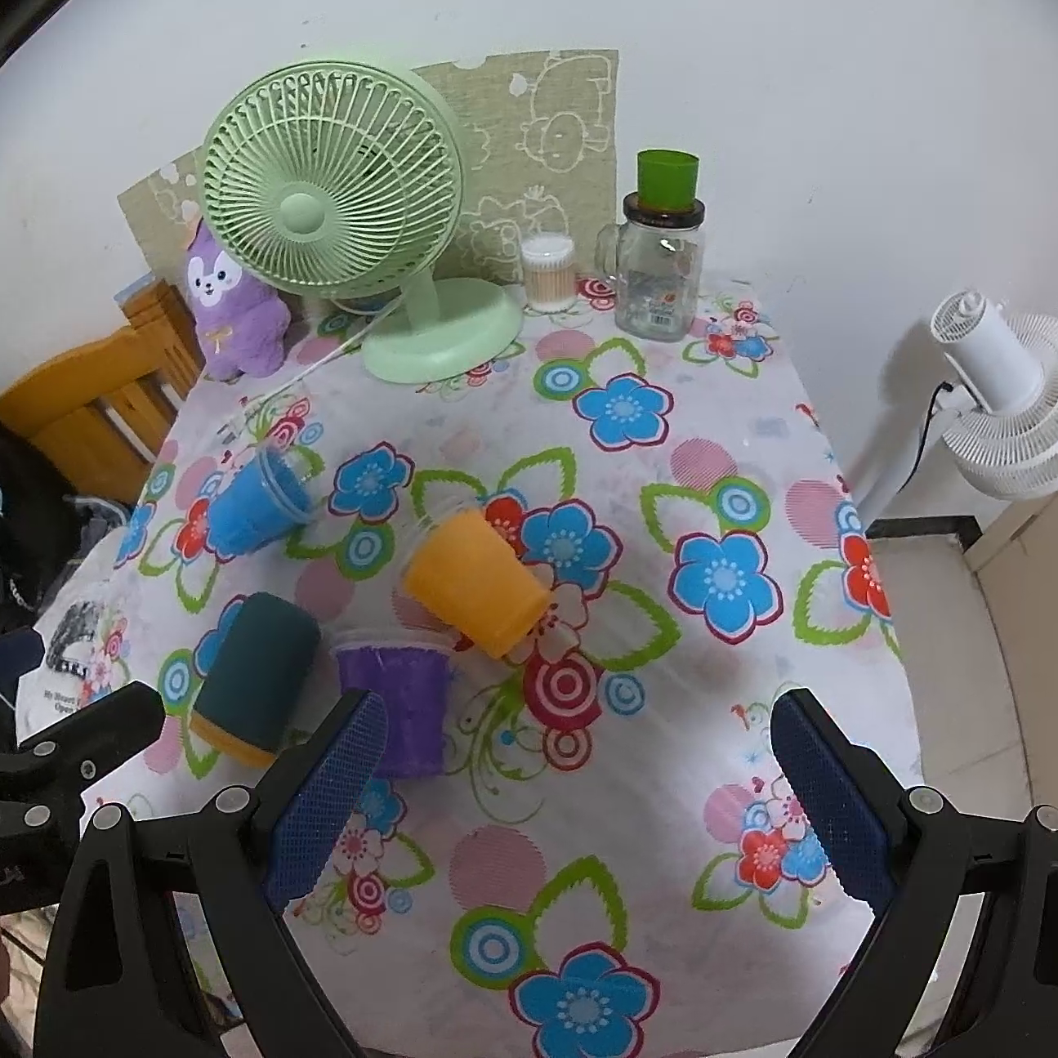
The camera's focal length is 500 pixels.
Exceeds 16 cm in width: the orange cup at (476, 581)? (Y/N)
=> N
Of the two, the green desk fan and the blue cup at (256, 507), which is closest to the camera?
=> the green desk fan
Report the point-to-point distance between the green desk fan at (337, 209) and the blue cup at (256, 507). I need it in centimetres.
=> approximately 22.2 cm
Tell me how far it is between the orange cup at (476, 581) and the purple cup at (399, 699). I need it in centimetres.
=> approximately 8.0 cm
